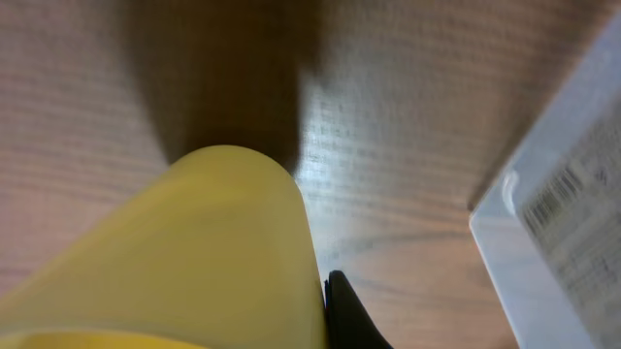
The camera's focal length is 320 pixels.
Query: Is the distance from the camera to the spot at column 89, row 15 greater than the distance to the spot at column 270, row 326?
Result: yes
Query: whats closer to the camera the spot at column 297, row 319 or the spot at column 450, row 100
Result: the spot at column 297, row 319
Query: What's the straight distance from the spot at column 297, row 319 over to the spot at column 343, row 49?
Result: 8 cm
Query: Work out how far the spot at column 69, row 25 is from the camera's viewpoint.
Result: 9 cm
